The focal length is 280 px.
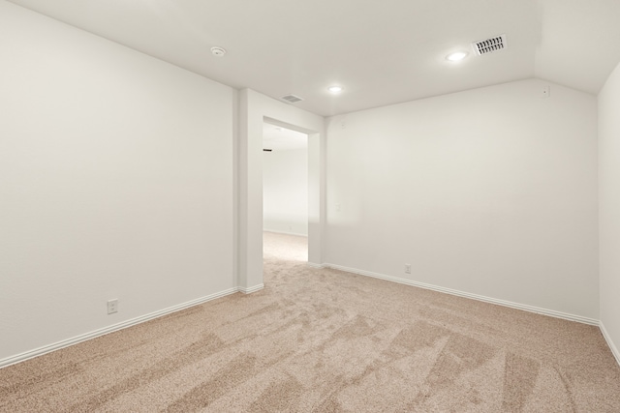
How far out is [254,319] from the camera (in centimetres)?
295

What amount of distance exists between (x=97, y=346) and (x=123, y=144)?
1.80m

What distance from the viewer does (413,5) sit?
202 cm

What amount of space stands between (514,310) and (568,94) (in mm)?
2430

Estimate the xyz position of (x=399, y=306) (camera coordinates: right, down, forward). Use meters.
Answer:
(1.06, 1.18, 3.36)

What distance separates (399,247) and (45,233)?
4018mm

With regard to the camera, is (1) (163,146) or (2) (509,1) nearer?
(2) (509,1)

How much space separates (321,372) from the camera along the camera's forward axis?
81.8 inches

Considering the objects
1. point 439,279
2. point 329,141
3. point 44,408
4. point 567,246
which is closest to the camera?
point 44,408

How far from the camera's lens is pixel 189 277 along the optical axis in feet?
10.8

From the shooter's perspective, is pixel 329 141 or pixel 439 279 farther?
pixel 329 141

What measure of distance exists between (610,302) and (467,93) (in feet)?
8.63

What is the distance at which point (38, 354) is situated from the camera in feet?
7.33

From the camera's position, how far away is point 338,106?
14.6 ft

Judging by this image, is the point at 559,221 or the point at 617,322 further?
the point at 559,221

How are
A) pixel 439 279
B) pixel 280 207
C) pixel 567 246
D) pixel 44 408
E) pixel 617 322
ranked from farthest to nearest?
pixel 280 207 → pixel 439 279 → pixel 567 246 → pixel 617 322 → pixel 44 408

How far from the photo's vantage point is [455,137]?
374 centimetres

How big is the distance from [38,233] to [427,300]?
13.0ft

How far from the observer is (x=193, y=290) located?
10.9ft

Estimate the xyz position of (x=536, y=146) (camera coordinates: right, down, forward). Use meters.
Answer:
(2.53, -0.67, 3.18)

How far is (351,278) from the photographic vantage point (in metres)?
4.46

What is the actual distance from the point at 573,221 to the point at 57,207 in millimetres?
4908

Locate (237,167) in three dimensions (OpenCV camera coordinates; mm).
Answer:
(-961, -516, 3789)
